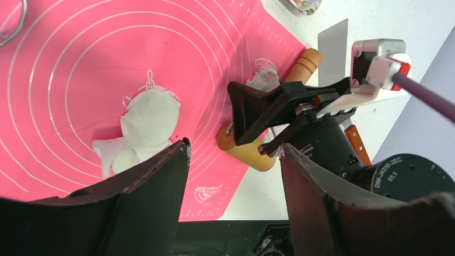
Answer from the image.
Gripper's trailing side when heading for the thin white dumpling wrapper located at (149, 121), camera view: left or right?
right
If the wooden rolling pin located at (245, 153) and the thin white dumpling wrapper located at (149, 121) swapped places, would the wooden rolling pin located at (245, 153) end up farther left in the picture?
yes
